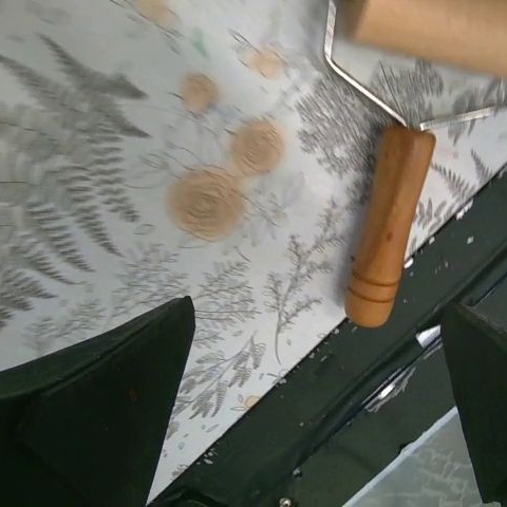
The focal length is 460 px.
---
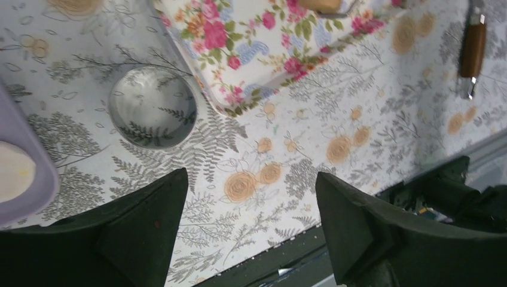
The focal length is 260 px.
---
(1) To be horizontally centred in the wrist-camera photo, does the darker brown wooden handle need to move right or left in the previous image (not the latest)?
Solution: left
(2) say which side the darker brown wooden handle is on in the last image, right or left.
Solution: right
